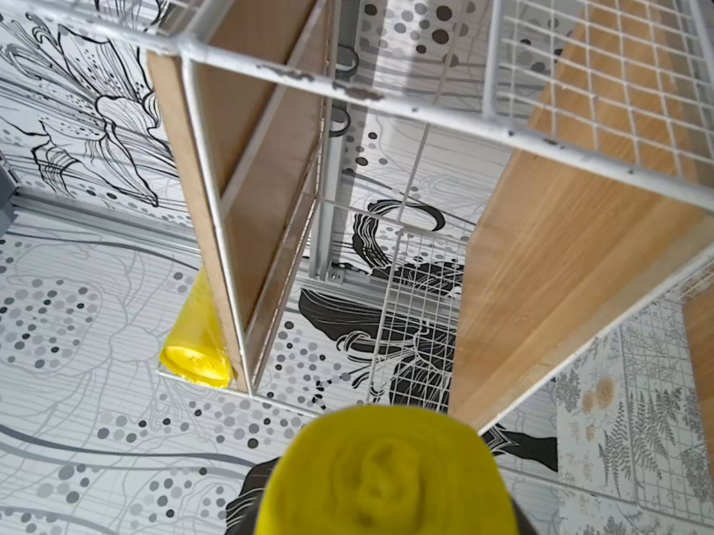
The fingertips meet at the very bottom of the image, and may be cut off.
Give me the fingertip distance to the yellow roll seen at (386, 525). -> 3 centimeters
